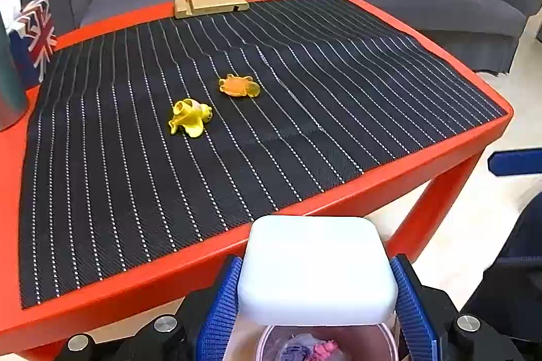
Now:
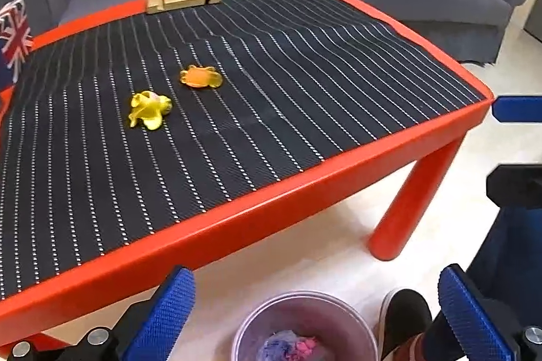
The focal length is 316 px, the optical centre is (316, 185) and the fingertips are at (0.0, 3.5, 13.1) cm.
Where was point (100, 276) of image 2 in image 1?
[147, 282]
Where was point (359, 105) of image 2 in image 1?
[391, 119]
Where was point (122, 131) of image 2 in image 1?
[162, 138]
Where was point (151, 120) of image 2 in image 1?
[192, 127]
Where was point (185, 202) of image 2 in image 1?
[232, 211]
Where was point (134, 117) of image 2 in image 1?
[175, 124]
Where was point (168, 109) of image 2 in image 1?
[209, 118]
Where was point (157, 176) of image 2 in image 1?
[203, 184]
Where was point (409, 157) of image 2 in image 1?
[437, 170]
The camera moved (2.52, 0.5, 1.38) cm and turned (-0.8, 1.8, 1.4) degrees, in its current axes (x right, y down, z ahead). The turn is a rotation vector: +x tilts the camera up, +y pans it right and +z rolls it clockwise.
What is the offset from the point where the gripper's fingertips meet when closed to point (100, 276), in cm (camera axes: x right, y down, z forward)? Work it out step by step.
Match in image 1: (147, 282)
Lens distortion: too large to triangulate
Estimated depth ≈ 16.5 cm
Right of the camera ≈ -14.2 cm
Down from the camera ≈ 6.0 cm
Offset = (right, down, depth) − fingertips = (-14.2, 6.0, 16.5) − (0.0, 3.5, 13.1) = (-14.2, 2.5, 3.4) cm
Between the fingers? no
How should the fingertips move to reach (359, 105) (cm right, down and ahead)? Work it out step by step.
Match in image 1: (391, 119)
Lens distortion: too large to triangulate
Estimated depth ≈ 31.3 cm
Right of the camera ≈ 4.3 cm
Down from the camera ≈ -8.2 cm
Offset = (right, down, depth) − fingertips = (4.3, -8.2, 31.3) − (0.0, 3.5, 13.1) = (4.3, -11.7, 18.2) cm
Between the fingers? no
